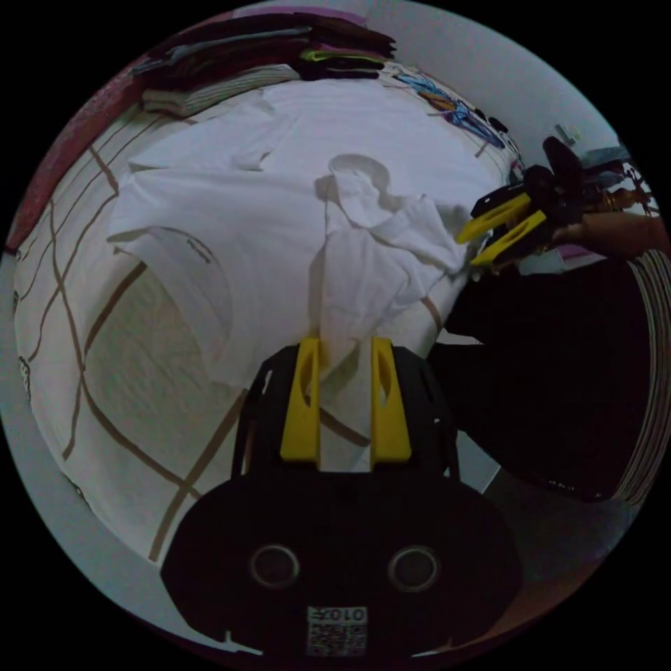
deeper object, point column 234, row 378 vs point column 283, row 408: point column 234, row 378
distance from camera to point column 198, row 289: 164 millimetres
point column 200, row 443 camera range: 161 millimetres
lens-to-point column 307, row 331 distance: 188 millimetres
point column 319, row 240–point column 219, row 440 distance: 236 millimetres
